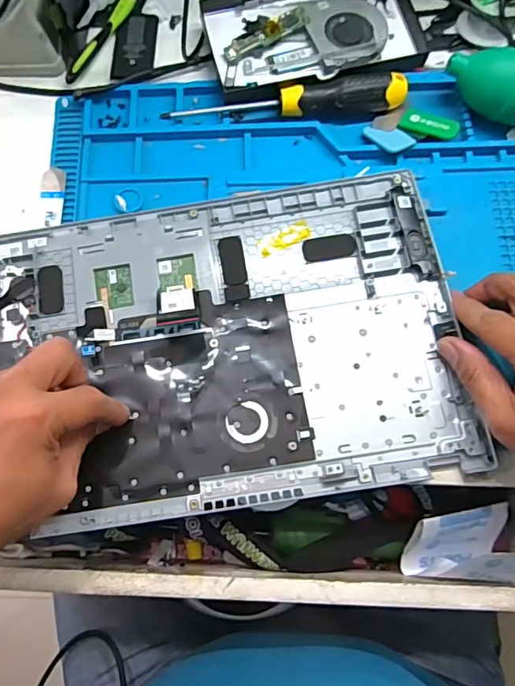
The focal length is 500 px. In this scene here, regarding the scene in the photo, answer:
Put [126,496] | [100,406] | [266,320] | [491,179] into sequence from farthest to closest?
[491,179], [266,320], [126,496], [100,406]

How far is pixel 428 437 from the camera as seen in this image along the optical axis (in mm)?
361

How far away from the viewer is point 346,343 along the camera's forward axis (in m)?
0.378

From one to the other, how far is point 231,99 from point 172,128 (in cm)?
5.6

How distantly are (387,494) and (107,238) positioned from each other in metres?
0.321

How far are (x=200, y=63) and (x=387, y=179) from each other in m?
0.207

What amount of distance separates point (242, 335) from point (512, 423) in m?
0.184

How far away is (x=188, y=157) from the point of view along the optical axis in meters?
0.430

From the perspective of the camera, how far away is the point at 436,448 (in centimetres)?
35.9

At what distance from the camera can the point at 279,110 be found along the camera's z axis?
43.6cm

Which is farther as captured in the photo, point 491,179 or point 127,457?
point 491,179

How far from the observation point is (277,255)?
0.397 meters

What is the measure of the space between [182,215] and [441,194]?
0.208 m

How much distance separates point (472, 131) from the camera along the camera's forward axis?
0.442 meters

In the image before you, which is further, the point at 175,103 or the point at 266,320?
the point at 175,103

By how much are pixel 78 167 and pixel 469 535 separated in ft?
1.452

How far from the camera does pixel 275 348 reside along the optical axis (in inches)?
14.74

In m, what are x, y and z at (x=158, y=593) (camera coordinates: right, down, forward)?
(-0.071, 0.178, 0.344)

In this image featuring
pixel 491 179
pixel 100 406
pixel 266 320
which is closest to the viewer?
pixel 100 406

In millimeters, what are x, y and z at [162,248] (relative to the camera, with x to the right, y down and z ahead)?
(-75, -73, 393)

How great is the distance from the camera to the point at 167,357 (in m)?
0.370

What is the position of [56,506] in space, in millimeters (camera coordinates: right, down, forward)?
(-119, 97, 284)
